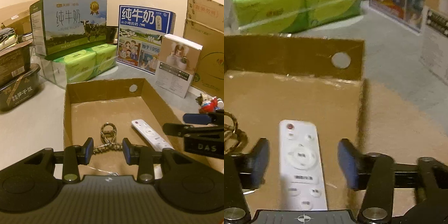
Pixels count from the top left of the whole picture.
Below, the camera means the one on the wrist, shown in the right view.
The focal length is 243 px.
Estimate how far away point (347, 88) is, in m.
0.308
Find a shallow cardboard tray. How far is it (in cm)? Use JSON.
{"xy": [291, 53], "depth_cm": 31.9}
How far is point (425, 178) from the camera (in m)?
0.071
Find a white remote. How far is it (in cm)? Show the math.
Location: (302, 163)
Edge pixels: (279, 168), (321, 163)
Size in pixels = √((321 − 279)² + (168 − 163)²) = 42 px
Real size ≈ 3.9 cm
Depth = focal length × real size / size in pixels = 243 × 3.9 / 42 = 22.6 cm
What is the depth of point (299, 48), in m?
0.312
